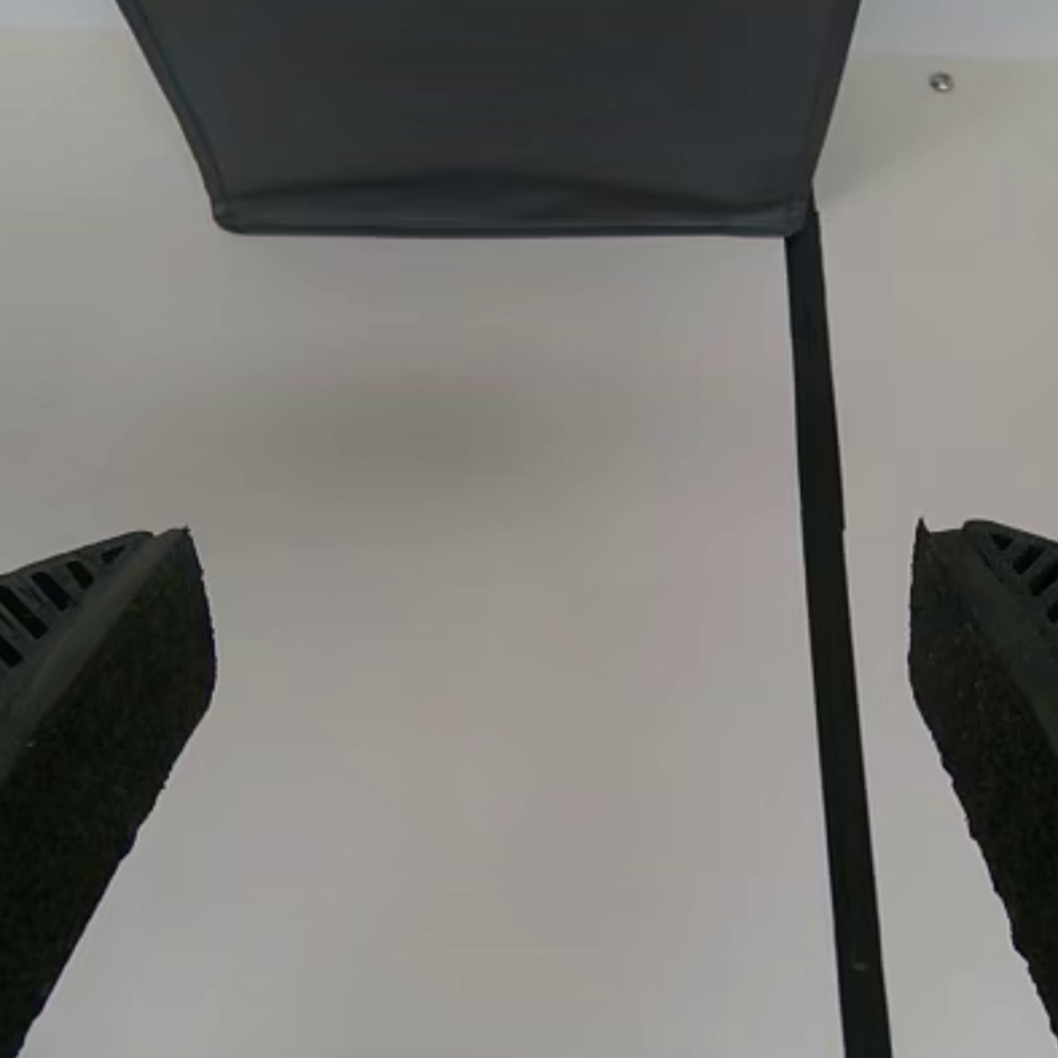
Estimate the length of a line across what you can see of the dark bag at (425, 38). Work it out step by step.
True span: about 28.7 cm
Edges: (140, 38), (847, 38)
Span in pixels = 847 - 140 = 707 px
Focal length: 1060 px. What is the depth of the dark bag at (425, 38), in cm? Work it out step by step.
Distance = focal length * true span / span in pixels = 1060 * 28.7 / 707 = 43.0 cm
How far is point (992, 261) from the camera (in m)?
0.537
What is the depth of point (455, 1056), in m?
0.376
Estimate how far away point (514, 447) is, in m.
0.481
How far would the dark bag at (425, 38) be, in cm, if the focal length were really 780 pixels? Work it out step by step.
Distance = focal length * true span / span in pixels = 780 * 28.7 / 707 = 31.7 cm
